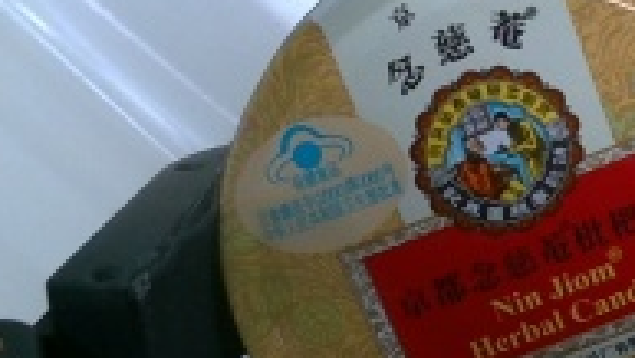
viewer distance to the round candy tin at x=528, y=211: 7.4 cm
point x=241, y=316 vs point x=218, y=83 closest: Point x=241, y=316
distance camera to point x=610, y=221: 7.3 cm
